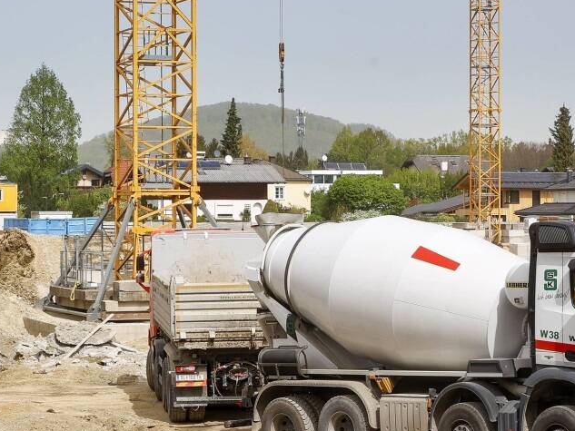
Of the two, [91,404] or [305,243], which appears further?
[91,404]

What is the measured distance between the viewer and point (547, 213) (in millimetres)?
78292

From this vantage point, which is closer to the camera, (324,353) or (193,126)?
(324,353)

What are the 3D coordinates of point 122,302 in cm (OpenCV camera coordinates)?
(-494, 261, 3612)

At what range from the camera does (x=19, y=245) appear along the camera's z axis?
5208 centimetres

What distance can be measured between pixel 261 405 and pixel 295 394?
0.69 m

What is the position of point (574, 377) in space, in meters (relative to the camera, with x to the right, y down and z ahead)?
(3.26, 1.84, 14.07)

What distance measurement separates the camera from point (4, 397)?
78.8 feet

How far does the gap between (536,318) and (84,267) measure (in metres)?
28.2

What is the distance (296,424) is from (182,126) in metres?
26.1

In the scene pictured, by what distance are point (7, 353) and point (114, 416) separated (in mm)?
11162

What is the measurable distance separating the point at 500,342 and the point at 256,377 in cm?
630

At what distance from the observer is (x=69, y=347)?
31.5 meters

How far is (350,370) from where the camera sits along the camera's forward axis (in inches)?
647

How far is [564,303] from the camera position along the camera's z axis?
47.0 feet

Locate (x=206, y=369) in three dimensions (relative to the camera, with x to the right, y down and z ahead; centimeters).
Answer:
(-135, 258, 2033)

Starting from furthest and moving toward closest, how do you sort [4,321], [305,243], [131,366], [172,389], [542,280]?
[4,321], [131,366], [172,389], [305,243], [542,280]

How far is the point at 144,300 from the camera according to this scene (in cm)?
3625

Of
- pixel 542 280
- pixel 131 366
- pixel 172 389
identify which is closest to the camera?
pixel 542 280

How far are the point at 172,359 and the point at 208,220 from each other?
24.4 metres

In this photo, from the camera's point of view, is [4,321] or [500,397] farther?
[4,321]

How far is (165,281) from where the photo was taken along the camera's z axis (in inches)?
853

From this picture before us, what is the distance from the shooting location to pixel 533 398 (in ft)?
47.5
